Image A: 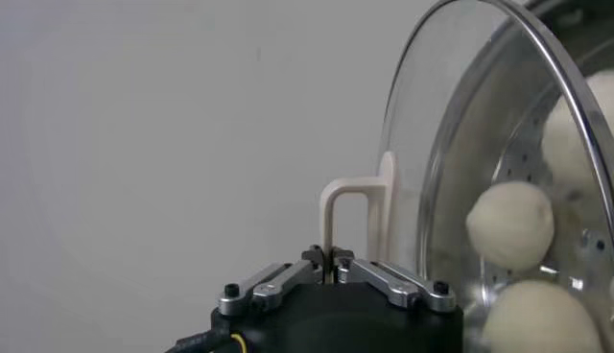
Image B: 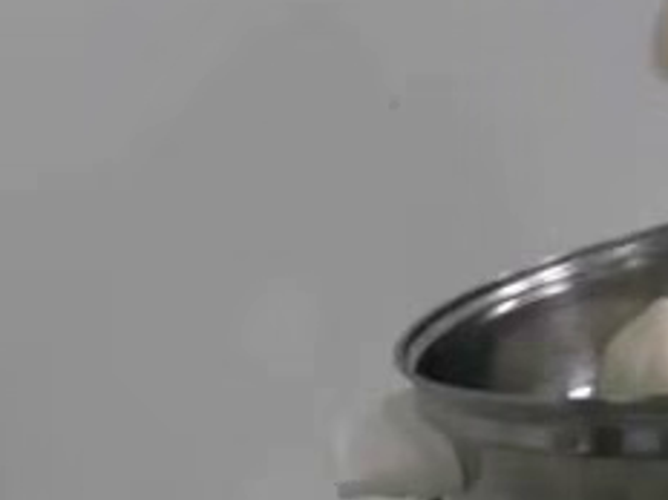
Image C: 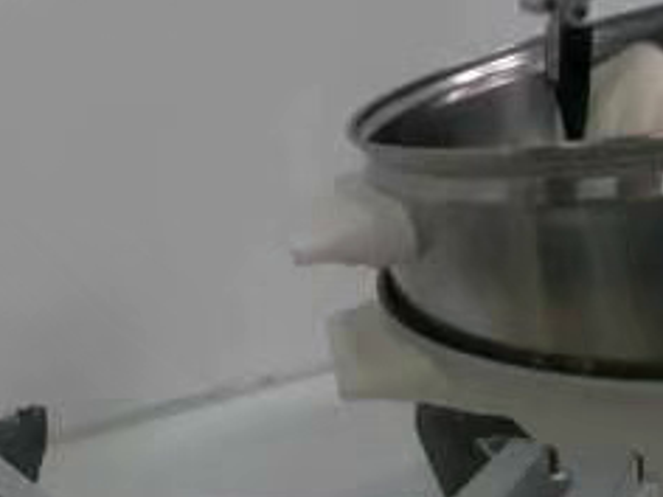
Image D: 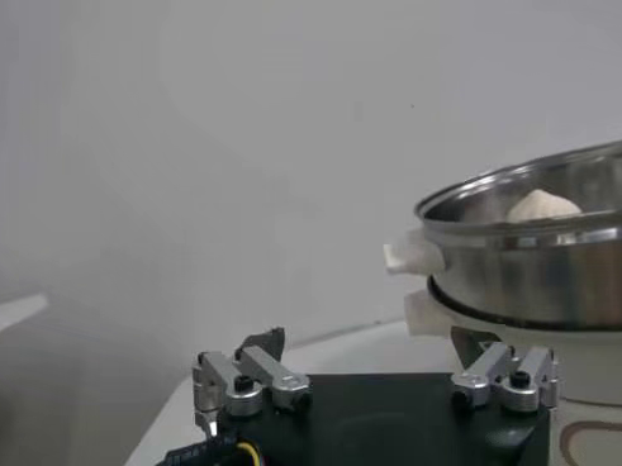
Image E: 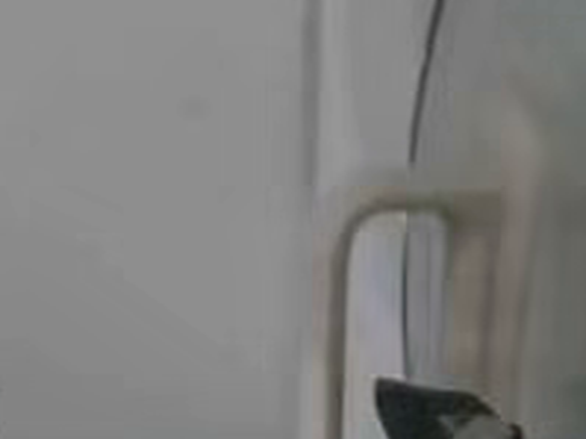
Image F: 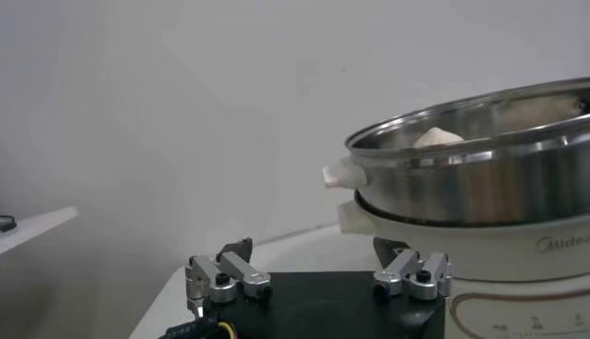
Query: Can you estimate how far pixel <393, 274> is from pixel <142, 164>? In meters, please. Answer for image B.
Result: ~0.189 meters.
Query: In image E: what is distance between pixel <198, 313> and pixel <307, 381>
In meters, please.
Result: ~0.079 meters.
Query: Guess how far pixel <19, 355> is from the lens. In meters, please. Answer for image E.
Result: ~0.569 meters.
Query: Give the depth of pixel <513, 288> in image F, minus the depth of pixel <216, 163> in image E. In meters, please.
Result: -0.306 meters.
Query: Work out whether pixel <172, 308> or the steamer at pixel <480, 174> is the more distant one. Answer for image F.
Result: Pixel <172, 308>.
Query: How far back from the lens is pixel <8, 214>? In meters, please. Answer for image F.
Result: ~0.654 meters.
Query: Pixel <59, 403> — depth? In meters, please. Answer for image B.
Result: ~0.649 meters.
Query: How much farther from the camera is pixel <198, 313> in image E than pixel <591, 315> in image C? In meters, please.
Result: 0.294 meters.
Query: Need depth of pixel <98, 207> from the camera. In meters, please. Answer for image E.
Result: ~0.557 meters.
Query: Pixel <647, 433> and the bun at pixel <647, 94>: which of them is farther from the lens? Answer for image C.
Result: The bun at pixel <647, 94>.
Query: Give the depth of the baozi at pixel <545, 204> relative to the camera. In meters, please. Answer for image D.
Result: ~0.381 meters.
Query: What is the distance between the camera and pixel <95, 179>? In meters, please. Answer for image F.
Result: ~0.649 meters.
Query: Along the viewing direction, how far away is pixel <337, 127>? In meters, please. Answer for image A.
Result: ~0.506 meters.
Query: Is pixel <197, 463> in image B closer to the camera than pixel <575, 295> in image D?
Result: No.
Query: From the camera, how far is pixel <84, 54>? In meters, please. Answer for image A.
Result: ~0.500 meters.
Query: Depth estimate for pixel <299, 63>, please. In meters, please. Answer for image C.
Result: ~0.654 meters.
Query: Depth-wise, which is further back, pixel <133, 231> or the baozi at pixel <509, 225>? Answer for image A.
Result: Pixel <133, 231>.
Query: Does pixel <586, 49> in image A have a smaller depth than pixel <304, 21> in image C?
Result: Yes.
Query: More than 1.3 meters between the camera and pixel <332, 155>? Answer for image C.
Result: No.
